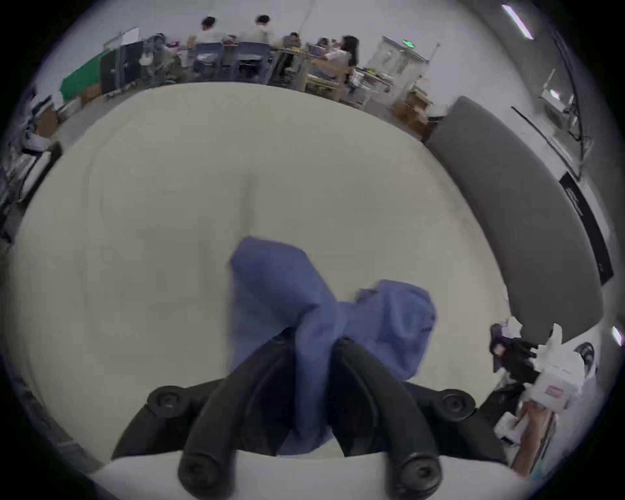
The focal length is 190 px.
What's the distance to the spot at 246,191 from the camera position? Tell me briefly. It's about 0.315 metres away.
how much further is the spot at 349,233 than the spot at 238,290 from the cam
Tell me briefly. By about 0.113 metres.
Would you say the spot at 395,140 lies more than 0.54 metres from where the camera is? Yes.
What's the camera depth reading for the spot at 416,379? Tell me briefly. The spot at 416,379 sits about 0.233 metres away.
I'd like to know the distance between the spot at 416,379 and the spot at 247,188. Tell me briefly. 0.456 metres or so.
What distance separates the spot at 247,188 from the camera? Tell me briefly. 0.319 metres.
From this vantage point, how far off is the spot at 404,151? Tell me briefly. It's roughly 0.735 metres from the lens.
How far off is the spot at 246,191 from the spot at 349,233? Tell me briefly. Just about 0.205 metres.
